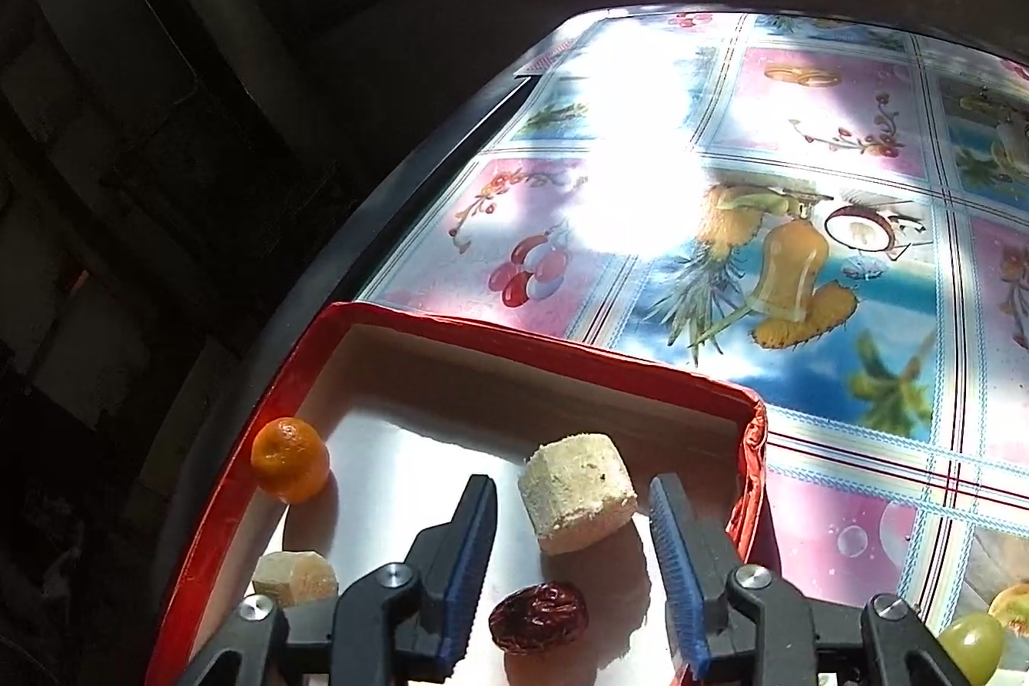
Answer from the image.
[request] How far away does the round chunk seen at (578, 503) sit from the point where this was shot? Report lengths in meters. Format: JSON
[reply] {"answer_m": 0.119}
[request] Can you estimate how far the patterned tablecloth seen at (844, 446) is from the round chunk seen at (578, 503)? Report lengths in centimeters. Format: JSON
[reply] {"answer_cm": 8.8}
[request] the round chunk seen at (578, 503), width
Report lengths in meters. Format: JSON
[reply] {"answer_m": 0.030}
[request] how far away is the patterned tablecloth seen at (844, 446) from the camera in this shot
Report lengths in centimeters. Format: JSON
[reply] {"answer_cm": 13.2}
